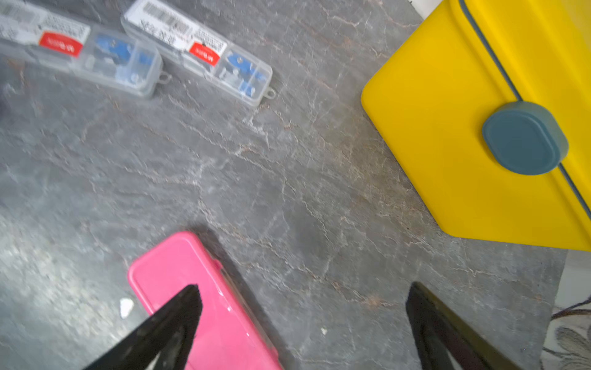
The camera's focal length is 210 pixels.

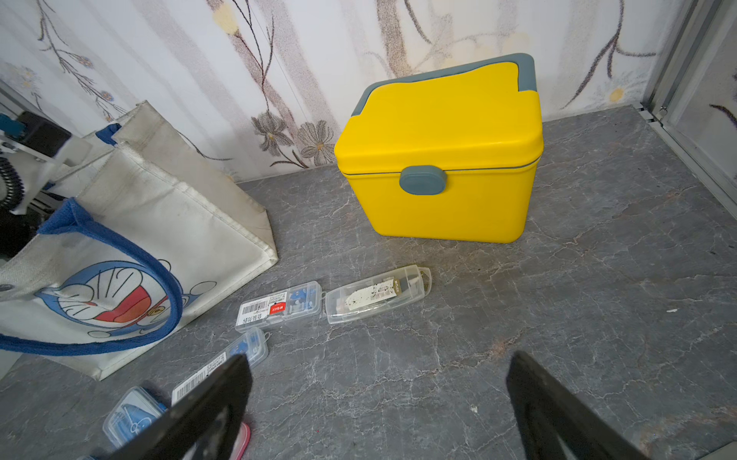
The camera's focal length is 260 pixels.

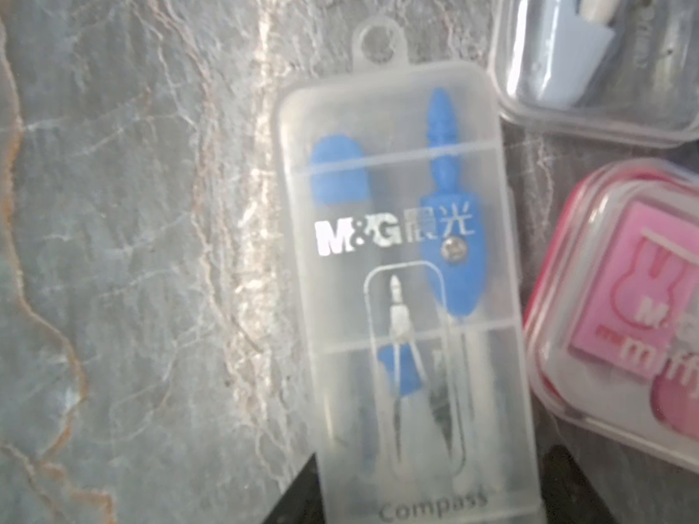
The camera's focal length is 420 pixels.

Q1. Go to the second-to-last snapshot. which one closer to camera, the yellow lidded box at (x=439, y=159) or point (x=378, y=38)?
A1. The yellow lidded box at (x=439, y=159) is closer.

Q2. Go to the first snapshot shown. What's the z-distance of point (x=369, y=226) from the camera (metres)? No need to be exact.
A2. Looks like 0.23m.

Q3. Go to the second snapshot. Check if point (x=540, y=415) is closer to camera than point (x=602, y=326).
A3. Yes.

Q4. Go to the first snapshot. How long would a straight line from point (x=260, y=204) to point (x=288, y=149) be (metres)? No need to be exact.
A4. About 0.06m apart.

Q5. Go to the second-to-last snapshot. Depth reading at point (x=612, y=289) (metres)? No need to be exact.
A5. I'd say 0.26m.

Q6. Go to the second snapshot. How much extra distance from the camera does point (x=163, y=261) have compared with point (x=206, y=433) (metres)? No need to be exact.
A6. My estimate is 0.24m.

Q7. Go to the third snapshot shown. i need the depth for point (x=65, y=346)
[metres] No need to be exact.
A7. Maybe 0.11m.

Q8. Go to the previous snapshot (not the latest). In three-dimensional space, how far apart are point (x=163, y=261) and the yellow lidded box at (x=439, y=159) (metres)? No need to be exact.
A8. Around 0.35m.

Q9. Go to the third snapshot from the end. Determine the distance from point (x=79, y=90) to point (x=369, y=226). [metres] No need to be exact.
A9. I get 0.29m.

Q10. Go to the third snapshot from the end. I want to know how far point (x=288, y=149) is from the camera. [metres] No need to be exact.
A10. It's 0.21m away.

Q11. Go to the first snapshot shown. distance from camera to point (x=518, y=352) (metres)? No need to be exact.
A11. Looks like 0.26m.

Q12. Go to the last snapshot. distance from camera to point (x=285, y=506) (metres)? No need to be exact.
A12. 0.08m from the camera.

